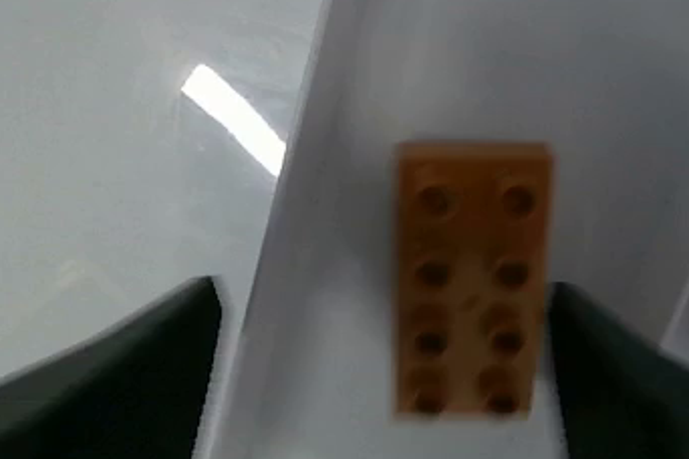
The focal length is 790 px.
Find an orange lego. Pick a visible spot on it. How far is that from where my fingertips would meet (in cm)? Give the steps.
Where the fingertips would meet: pixel (380, 294), depth ~ 14.9 cm
Orange lego: pixel (470, 196), depth ~ 15.5 cm
Ahead = object depth - fingertip depth = 15.5 - 14.9 = 0.6 cm
Right of the fingertips ~ 1.7 cm
Down from the fingertips ~ -1.8 cm
Distance = sqrt(ahead**2 + right**2 + down**2) = sqrt(0.6**2 + 1.7**2 + (-1.8)**2) = 2.5 cm
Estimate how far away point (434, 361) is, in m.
0.164
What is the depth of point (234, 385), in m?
0.202
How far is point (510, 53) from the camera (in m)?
0.169
